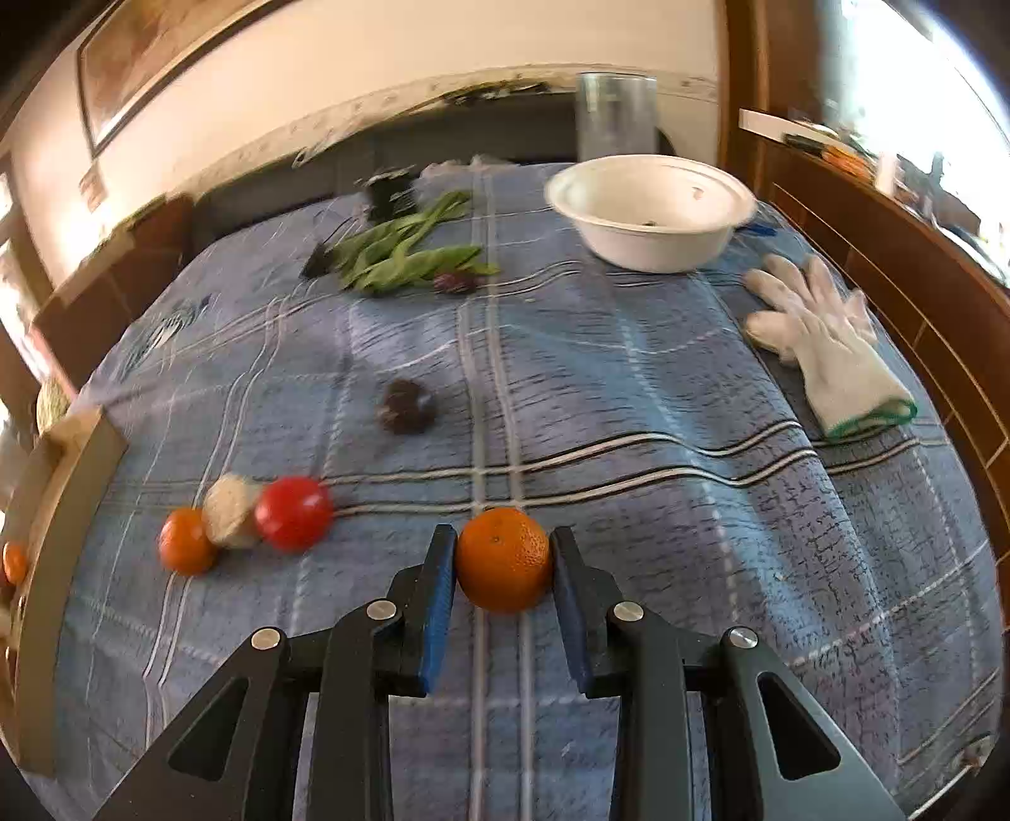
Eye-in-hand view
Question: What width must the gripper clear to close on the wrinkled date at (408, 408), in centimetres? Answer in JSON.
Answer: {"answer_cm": 2.5}

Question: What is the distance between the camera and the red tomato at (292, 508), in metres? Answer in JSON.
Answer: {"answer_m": 0.127}

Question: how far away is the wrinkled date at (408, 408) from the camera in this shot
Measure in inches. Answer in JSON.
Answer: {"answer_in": 6.4}

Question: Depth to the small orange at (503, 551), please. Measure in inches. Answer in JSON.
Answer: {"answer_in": 4.0}

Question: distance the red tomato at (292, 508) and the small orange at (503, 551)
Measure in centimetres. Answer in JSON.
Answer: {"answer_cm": 8.2}

